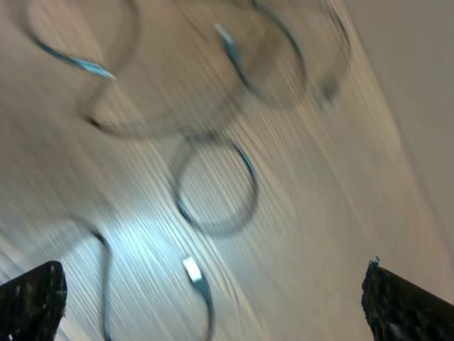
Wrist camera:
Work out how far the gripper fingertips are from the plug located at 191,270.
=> approximately 27.2 cm
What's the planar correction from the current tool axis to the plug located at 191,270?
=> left by 3.1 cm; down by 18.6 cm
